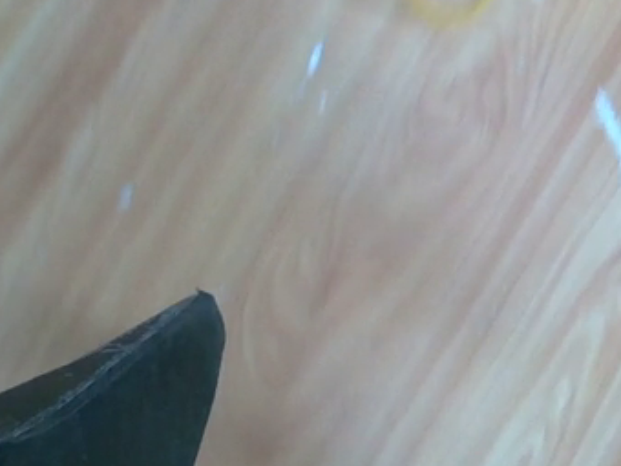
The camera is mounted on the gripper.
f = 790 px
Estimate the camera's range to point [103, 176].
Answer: 241 millimeters
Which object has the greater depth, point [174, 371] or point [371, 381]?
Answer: point [371, 381]
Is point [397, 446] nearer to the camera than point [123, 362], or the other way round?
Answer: point [123, 362]
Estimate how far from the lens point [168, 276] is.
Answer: 246 millimeters
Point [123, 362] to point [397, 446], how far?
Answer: 165 millimeters
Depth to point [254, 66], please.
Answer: 245 millimeters
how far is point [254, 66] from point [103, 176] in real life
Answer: 55 millimeters
